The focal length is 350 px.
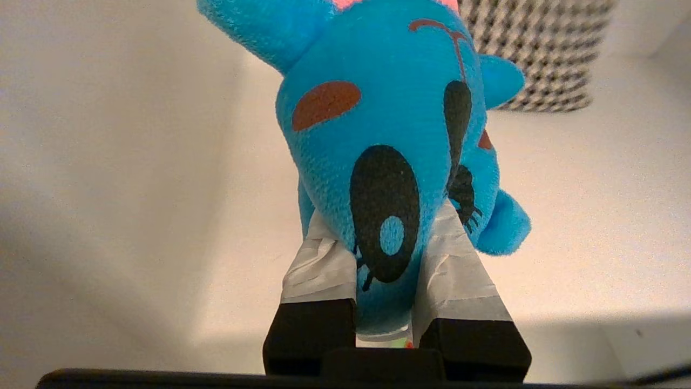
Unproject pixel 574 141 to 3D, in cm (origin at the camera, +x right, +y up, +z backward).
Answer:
(35.2, 9.1, -53.9)

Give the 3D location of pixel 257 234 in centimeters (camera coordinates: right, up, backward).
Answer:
(-9.9, -3.9, -38.7)

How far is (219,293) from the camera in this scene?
0.340 m

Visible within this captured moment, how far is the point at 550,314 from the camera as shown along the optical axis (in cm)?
34.7

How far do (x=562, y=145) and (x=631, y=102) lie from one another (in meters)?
0.225

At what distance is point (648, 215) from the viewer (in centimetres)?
44.5

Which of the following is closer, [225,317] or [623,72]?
[225,317]

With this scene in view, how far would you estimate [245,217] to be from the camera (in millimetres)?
400

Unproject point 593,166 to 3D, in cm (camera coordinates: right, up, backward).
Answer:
(35.7, 4.9, -50.3)

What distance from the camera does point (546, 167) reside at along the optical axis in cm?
49.3

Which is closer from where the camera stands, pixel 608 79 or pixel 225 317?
pixel 225 317

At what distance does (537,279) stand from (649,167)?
0.308 meters

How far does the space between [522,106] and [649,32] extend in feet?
1.213

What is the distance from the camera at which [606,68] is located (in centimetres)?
69.6

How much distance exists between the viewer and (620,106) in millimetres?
613

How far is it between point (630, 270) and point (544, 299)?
0.119 meters

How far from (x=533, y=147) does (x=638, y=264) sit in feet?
0.669

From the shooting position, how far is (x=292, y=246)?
14.95 inches

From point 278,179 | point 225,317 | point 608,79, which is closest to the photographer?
point 225,317

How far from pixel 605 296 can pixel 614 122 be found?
0.360m

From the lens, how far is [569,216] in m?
0.435

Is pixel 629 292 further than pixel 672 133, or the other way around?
pixel 672 133

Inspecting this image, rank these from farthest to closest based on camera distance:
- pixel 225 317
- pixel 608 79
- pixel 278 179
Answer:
pixel 608 79, pixel 278 179, pixel 225 317
